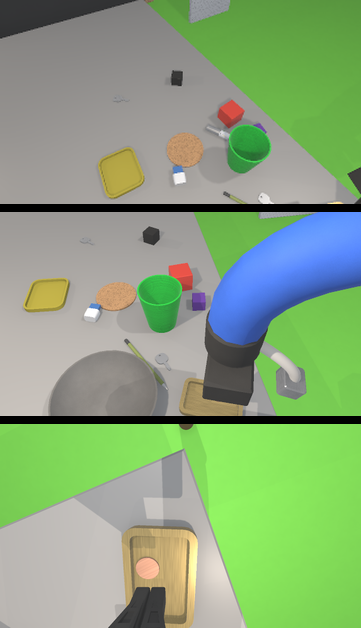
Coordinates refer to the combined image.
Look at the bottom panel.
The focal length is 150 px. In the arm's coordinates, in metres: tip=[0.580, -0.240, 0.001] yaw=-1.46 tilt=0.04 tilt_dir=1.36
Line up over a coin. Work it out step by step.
Coin: pixel (147, 568)
Spot straight below the gripper: (161, 565)
Offset right in the image ≈ -0.013 m
Offset up in the image ≈ -0.002 m
Image right, in the arm's axes = (cos(yaw), sin(yaw)) = (cos(-1.46), sin(-1.46)) = (0.111, -0.994)
Image up, in the arm's axes = (-sin(yaw), cos(yaw)) = (0.994, 0.111)
Move = offset right * image right + offset up * image up = -0.013 * (0.111, -0.994) + (-0.002) * (0.994, 0.111) = (-0.003, 0.013) m
Goal = tip + move = (0.580, -0.240) + (-0.003, 0.013) = (0.577, -0.227) m
Length of the move = sqrt((-0.003)^2 + 0.013^2) = 0.013 m
Already lined up (within 0.02 m)? 0.013 < 0.02, so yes
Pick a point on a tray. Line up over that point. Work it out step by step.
Tray: pixel (169, 568)
Spot straight below the gripper: (161, 565)
Offset right in the image ≈ 0.009 m
Offset up in the image ≈ -0.002 m
Image right, in the arm's axes = (cos(yaw), sin(yaw)) = (cos(-1.46), sin(-1.46)) = (0.111, -0.994)
Image up, in the arm's axes = (-sin(yaw), cos(yaw)) = (0.994, 0.111)
Move = offset right * image right + offset up * image up = 0.009 * (0.111, -0.994) + (-0.002) * (0.994, 0.111) = (-0.001, -0.009) m
Goal = tip + move = (0.580, -0.240) + (-0.001, -0.009) = (0.579, -0.249) m
Length of the move = sqrt((-0.001)^2 + (-0.009)^2) = 0.009 m
Already lined up (within 0.02 m)? 0.009 < 0.02, so yes
